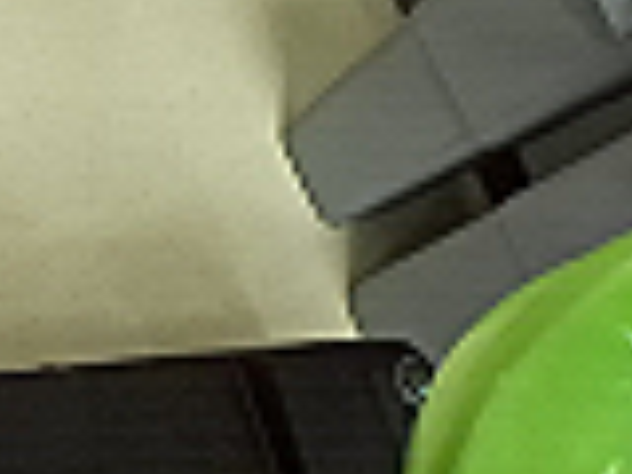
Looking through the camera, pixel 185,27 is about 1202 mm away.
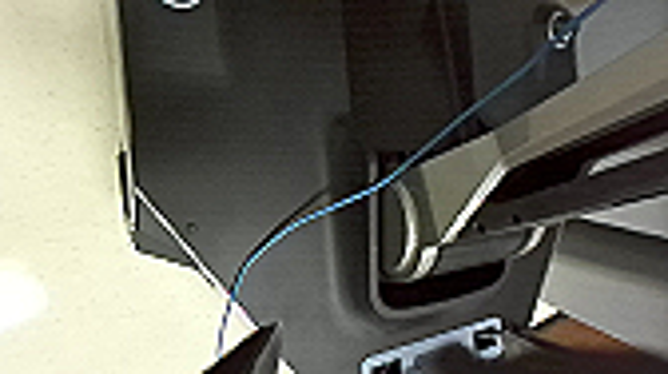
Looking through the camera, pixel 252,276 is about 370 mm away.
